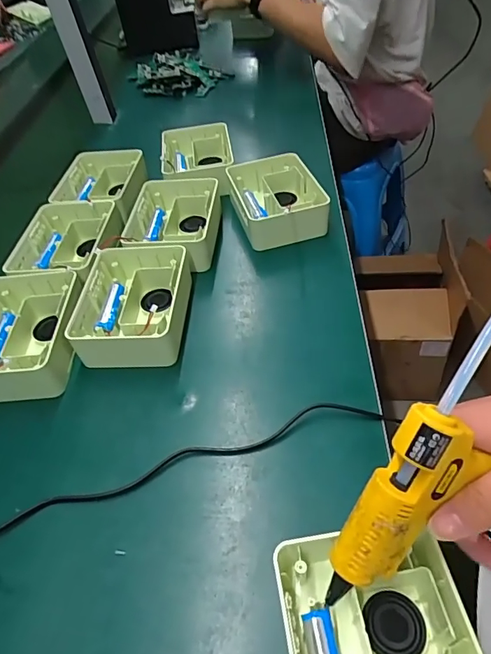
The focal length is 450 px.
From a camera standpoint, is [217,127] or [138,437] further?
[217,127]

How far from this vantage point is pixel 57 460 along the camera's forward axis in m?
0.407

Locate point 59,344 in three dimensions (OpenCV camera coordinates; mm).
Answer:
(-188, 18, 457)

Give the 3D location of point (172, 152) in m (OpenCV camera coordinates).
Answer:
(-0.119, -0.284, 0.736)

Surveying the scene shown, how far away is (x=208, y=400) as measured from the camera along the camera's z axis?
0.433 meters

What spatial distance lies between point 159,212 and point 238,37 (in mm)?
830

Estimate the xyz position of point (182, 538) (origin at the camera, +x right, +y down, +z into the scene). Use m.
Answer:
(-0.048, 0.163, 0.349)

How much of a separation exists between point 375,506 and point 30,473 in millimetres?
301

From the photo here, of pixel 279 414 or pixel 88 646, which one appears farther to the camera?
pixel 279 414

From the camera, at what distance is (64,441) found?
422mm

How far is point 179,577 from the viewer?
1.085 ft

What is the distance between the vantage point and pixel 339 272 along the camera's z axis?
0.536 m

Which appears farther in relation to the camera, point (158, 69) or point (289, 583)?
point (158, 69)

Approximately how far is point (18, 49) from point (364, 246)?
4.310 feet

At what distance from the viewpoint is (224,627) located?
30.8 centimetres

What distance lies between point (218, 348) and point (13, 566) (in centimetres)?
25.3

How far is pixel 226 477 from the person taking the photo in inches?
14.90

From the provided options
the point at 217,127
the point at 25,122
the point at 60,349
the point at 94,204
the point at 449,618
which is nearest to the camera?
the point at 449,618

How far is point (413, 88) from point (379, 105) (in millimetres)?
81

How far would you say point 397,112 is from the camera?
1064 millimetres

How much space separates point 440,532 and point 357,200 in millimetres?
1181

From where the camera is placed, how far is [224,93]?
966mm

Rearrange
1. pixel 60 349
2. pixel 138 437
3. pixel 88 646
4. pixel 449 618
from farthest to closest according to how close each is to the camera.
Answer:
pixel 60 349
pixel 138 437
pixel 88 646
pixel 449 618
